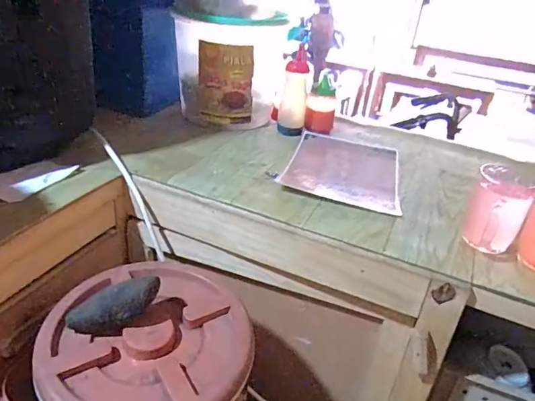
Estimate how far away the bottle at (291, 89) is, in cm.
98.8
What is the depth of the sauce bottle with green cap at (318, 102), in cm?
100.9
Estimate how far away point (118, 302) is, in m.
0.58
